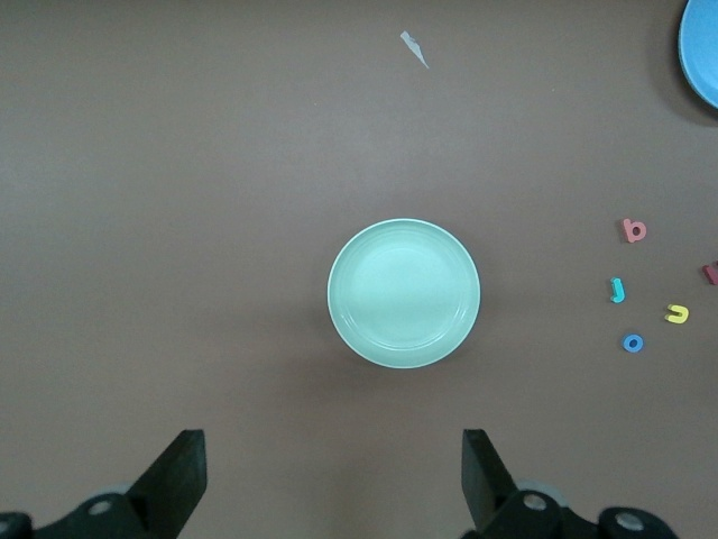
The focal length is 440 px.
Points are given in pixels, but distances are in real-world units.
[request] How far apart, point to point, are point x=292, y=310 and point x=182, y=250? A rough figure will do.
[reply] The distance is about 17 centimeters.
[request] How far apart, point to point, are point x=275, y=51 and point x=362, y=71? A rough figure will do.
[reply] The distance is about 11 centimeters.
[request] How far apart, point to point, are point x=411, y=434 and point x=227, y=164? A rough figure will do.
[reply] The distance is about 45 centimeters.
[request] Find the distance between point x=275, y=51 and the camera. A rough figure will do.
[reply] Approximately 55 centimeters.
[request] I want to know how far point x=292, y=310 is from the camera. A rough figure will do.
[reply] I'd say 60 centimeters.
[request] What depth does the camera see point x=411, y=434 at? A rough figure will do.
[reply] Looks like 61 centimeters.
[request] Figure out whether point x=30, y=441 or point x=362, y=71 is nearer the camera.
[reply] point x=362, y=71
